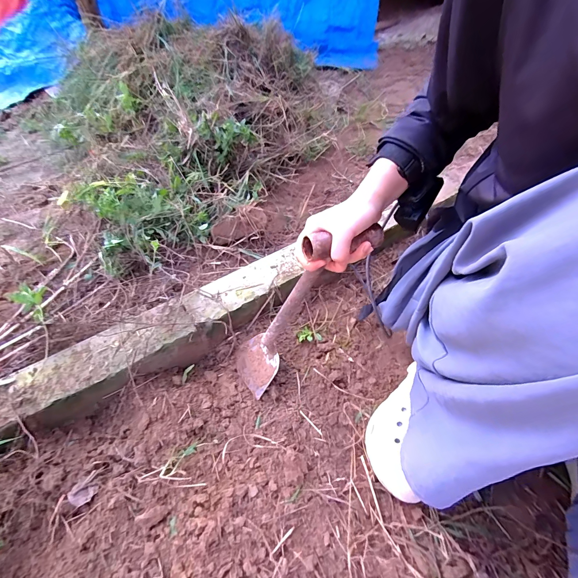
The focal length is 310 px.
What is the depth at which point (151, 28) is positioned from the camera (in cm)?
97.2

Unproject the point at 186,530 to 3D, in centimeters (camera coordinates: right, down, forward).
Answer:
(-12.0, 28.2, 36.5)

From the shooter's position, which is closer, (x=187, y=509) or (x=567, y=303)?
(x=567, y=303)

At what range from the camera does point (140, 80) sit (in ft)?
3.161

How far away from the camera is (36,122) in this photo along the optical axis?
1162 mm

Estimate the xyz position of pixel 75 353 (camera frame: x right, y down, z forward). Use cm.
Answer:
(-31.6, 9.5, 46.2)

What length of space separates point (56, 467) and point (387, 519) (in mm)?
422

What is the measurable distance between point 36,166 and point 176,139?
614mm

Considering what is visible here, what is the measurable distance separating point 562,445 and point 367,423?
1.104 ft

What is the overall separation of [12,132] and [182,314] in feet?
4.123

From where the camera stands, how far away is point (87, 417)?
465mm

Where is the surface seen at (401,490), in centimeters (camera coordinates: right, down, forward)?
(13.7, 24.5, 38.2)

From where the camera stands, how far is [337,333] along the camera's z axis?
0.569 m

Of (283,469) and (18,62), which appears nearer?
(283,469)

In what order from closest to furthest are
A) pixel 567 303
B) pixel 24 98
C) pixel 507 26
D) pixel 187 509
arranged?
pixel 567 303, pixel 507 26, pixel 187 509, pixel 24 98

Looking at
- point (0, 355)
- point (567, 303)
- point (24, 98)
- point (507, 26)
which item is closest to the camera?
point (567, 303)

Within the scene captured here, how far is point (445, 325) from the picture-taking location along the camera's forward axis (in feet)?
0.654

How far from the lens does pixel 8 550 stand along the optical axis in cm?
35.3

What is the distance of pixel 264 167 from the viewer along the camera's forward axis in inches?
35.16

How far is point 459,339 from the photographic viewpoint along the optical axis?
18.7cm

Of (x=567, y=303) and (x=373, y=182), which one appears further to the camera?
(x=373, y=182)

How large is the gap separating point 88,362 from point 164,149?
0.568 meters
